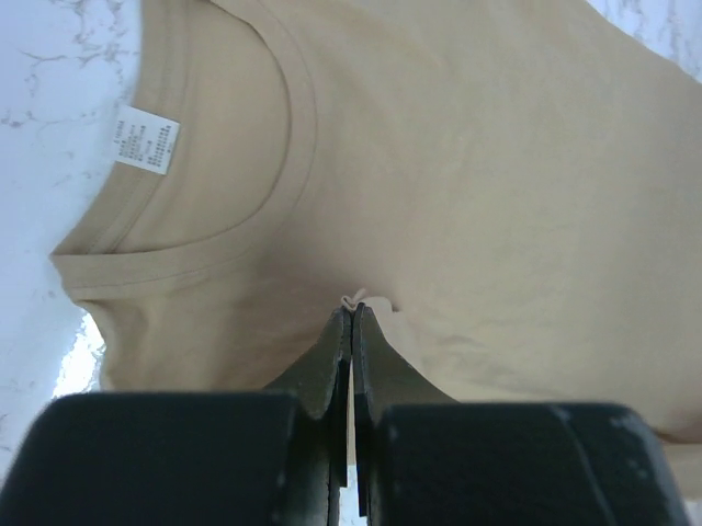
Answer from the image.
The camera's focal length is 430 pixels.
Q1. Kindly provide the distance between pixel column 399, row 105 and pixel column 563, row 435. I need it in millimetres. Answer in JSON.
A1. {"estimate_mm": 303}

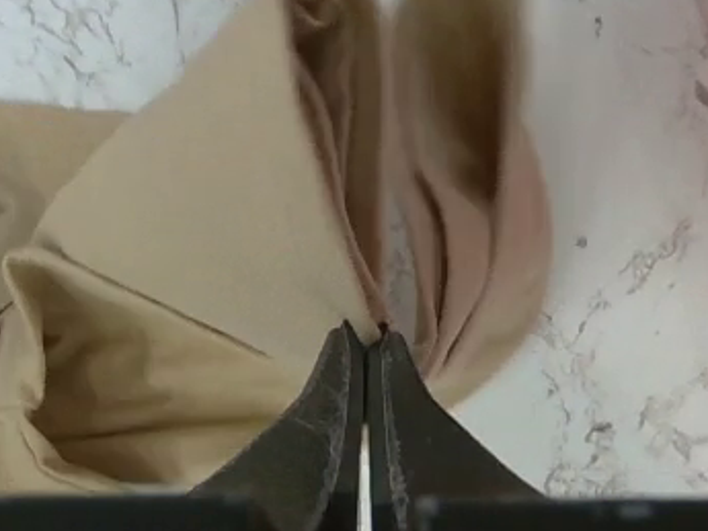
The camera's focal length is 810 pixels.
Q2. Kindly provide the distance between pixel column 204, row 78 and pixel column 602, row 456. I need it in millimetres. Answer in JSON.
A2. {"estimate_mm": 239}

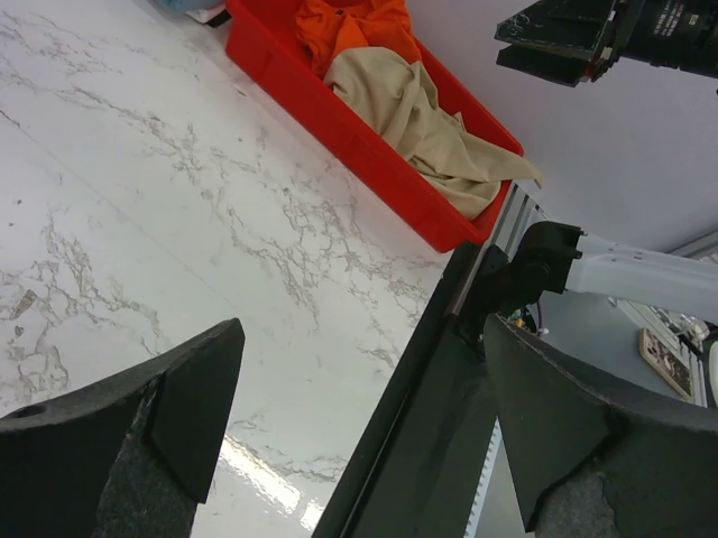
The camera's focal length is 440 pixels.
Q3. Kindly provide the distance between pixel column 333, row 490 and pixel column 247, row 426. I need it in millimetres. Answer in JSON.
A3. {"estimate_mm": 100}

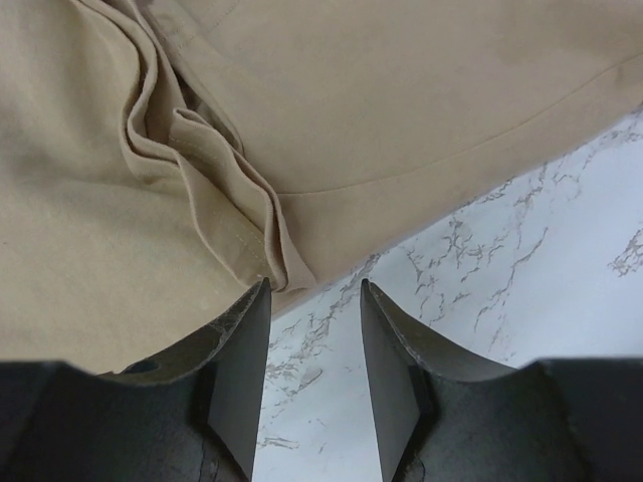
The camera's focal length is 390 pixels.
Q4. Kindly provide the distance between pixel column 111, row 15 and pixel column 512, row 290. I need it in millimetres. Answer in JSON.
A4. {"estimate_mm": 237}

